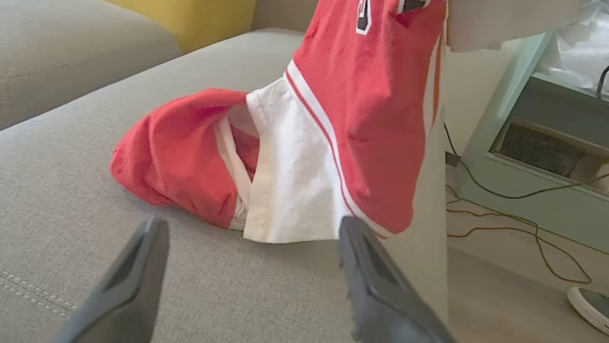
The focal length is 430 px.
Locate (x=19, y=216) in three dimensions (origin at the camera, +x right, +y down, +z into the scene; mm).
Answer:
(-245, 39, 347)

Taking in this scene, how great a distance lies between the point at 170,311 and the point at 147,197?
0.341 ft

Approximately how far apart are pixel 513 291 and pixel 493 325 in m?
0.163

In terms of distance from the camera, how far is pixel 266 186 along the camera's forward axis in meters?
0.361

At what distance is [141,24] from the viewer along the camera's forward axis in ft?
3.040

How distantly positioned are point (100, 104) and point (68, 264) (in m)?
0.267

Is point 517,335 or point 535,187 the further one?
point 535,187

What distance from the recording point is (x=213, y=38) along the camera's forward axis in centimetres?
110.2

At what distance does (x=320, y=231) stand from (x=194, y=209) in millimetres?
108

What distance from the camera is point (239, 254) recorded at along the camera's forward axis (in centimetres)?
36.4

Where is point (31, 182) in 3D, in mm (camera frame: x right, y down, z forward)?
(-253, 10, 376)

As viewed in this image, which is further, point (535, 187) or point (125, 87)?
point (535, 187)

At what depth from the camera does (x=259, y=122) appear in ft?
1.197

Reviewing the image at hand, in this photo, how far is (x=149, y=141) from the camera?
345mm

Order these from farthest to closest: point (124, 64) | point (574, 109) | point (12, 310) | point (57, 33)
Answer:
point (574, 109), point (124, 64), point (57, 33), point (12, 310)

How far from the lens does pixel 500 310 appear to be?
3.256ft

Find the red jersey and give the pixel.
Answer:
(380,94)

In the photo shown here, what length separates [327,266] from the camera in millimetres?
383
